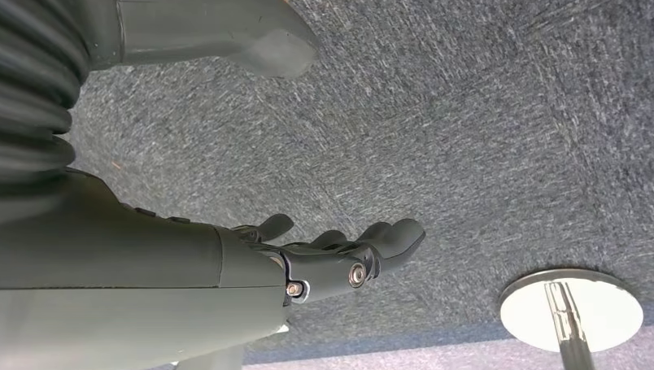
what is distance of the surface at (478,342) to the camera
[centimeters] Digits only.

103.1

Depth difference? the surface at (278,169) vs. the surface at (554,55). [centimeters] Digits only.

26.7

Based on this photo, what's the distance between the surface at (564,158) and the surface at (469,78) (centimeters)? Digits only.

23.8

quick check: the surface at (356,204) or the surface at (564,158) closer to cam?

surface at (564,158)

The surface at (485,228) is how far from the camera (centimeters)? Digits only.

77.4

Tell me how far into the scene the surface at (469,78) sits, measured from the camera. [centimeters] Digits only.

59.3

